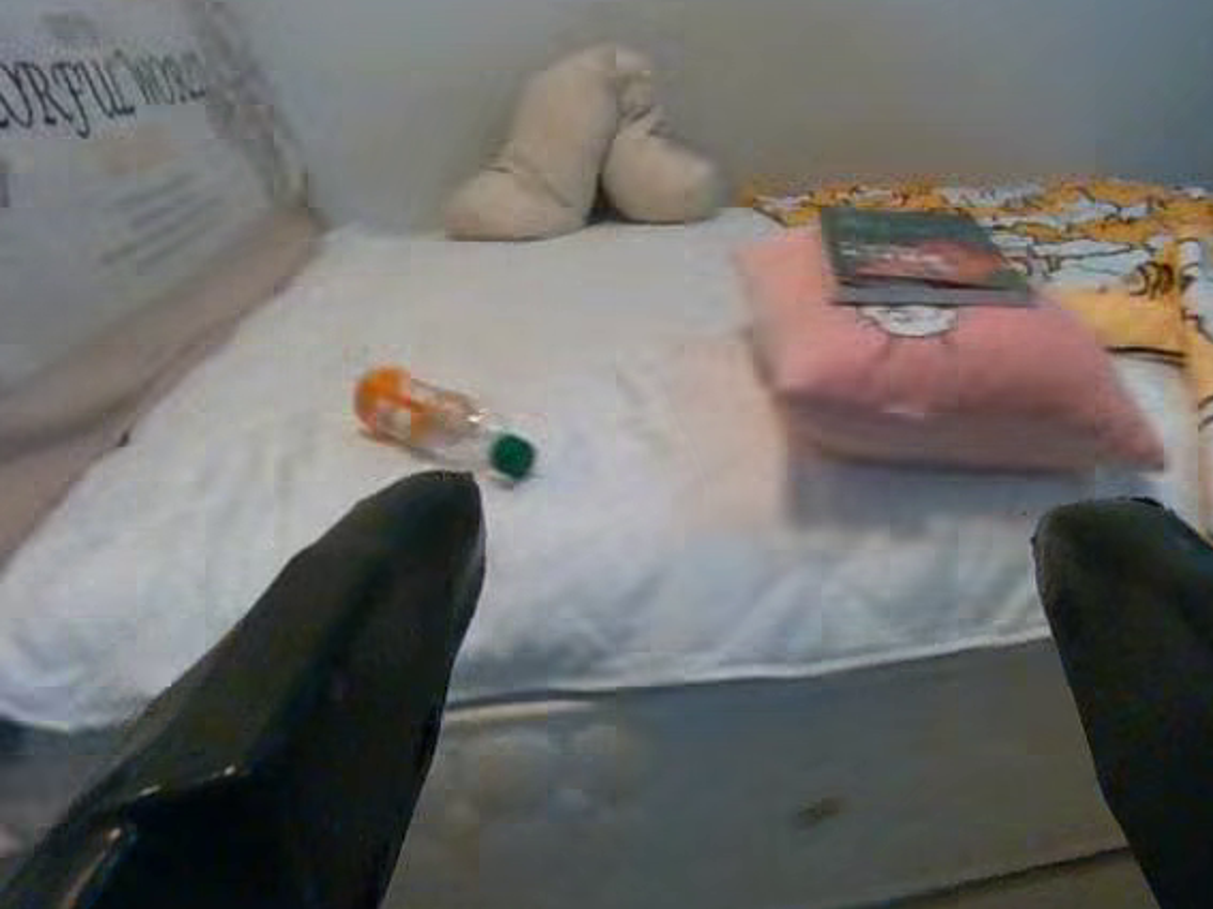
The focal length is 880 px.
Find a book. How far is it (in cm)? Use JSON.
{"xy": [918, 249], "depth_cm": 69.3}
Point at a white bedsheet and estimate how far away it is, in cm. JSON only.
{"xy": [645, 488], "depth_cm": 65.2}
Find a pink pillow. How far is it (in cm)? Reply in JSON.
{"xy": [942, 351], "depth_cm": 58.1}
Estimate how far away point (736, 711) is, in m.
0.575
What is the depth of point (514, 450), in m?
0.640
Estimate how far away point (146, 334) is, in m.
0.895
